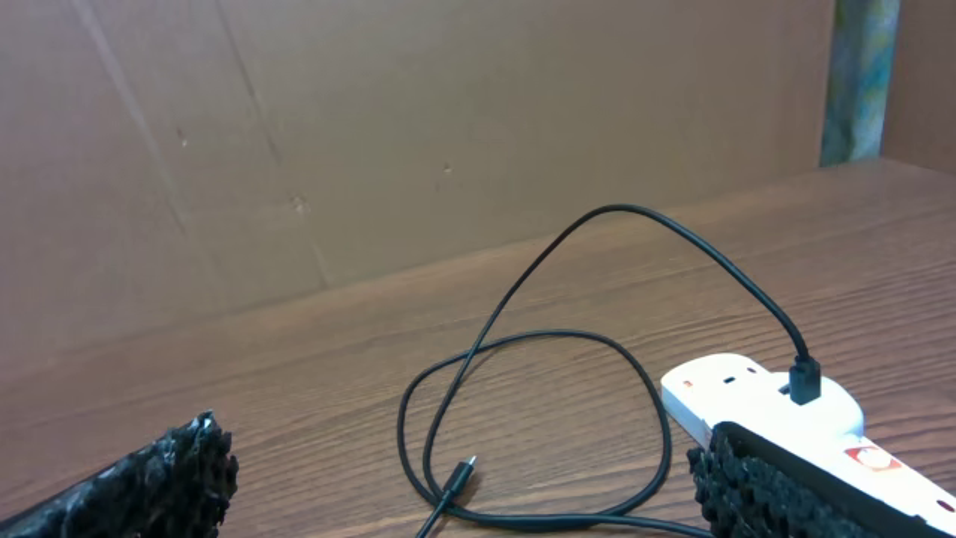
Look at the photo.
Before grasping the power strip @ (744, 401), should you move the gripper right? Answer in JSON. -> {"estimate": true}
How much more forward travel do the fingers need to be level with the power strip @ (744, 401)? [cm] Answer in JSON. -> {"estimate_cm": 13.3}
